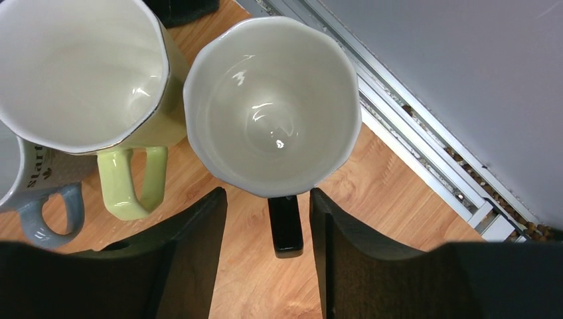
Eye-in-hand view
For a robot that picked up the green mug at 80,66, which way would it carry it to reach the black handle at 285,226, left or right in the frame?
Right.
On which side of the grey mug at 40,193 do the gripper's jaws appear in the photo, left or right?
Right.
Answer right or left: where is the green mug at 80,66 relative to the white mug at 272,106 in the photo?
Left.
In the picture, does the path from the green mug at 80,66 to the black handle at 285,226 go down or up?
Down.
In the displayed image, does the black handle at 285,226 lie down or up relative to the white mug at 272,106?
Down.
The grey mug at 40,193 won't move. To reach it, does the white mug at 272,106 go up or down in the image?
Down.
